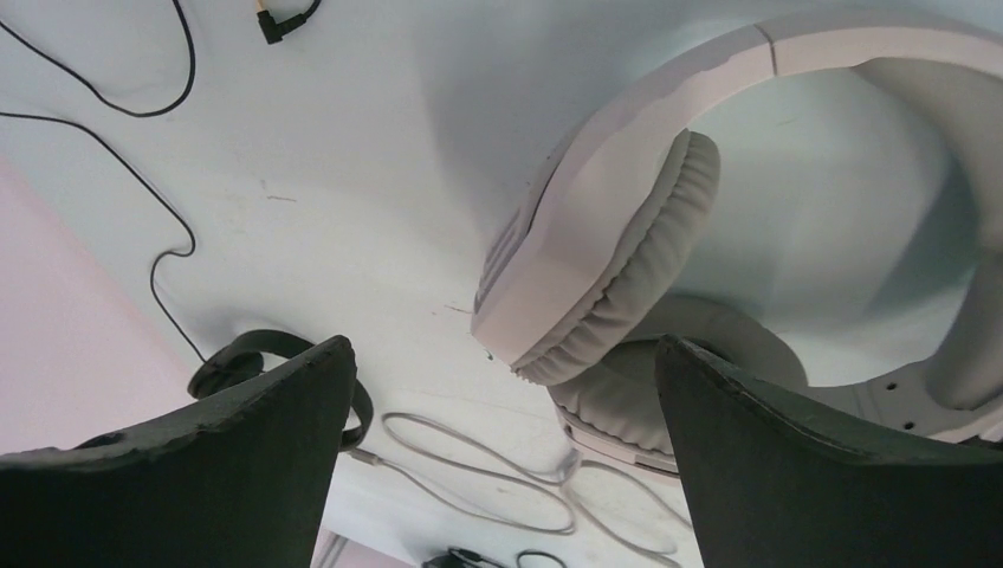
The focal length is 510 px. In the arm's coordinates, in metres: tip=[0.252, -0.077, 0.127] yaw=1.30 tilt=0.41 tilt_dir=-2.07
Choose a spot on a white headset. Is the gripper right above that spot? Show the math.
White headset: at (590, 249)
Spot straight below the gripper: (533, 289)
Gap right in the image ≈ 0.015 m
Gap up in the image ≈ 0.017 m
Image right, in the arm's axes = (cos(yaw), sin(yaw)) = (cos(1.30), sin(1.30)) = (0.267, 0.964)
Image up, in the arm's axes = (-sin(yaw), cos(yaw)) = (-0.964, 0.267)
Move = gap right * image right + gap up * image up = 0.015 * (0.267, 0.964) + 0.017 * (-0.964, 0.267) = (-0.012, 0.019) m
Goal = tip + move = (0.252, -0.077) + (-0.012, 0.019) = (0.240, -0.058) m
Length of the move = sqrt((-0.012)^2 + 0.019^2) = 0.022 m
Lined up (within 0.02 m)? 0.022 >= 0.02, so no
